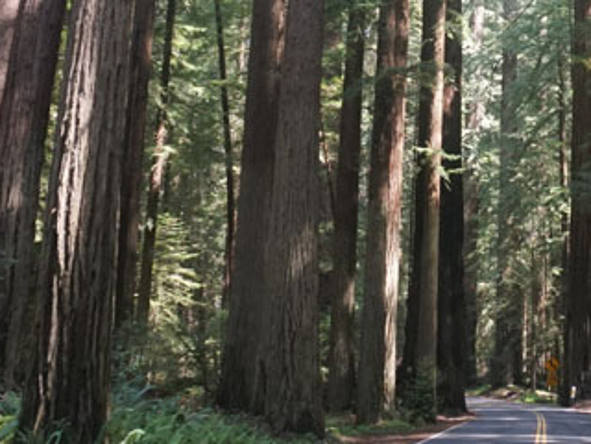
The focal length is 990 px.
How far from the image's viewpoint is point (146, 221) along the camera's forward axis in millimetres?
24740

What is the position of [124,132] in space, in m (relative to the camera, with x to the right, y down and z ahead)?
(-1.28, -0.71, 8.48)

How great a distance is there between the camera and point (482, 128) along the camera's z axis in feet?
137

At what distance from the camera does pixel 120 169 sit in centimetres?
841

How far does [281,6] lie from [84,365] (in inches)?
485

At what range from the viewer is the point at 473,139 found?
4081cm

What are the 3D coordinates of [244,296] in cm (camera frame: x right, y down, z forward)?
(-74, 121, 1692)

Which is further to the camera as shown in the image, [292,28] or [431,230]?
[431,230]

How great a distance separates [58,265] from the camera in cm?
803

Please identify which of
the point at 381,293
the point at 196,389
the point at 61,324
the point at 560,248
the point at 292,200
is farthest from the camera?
the point at 560,248

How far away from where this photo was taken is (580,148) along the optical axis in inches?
948

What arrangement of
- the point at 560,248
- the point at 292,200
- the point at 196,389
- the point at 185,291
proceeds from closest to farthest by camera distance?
the point at 292,200 → the point at 196,389 → the point at 185,291 → the point at 560,248

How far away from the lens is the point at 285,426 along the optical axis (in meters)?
14.7

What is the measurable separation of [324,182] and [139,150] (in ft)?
28.8

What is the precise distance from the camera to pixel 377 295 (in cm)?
1934

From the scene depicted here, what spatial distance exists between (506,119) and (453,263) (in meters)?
14.7

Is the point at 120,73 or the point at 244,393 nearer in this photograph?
the point at 120,73

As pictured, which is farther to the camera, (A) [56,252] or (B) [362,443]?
(B) [362,443]

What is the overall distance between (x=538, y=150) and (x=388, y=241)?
604 inches

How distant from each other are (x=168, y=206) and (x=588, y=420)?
49.4ft

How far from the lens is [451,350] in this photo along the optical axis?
2450cm

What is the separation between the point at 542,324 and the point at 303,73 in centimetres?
3599

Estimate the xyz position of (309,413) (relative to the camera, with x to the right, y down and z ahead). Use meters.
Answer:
(0.24, 2.77, 14.85)
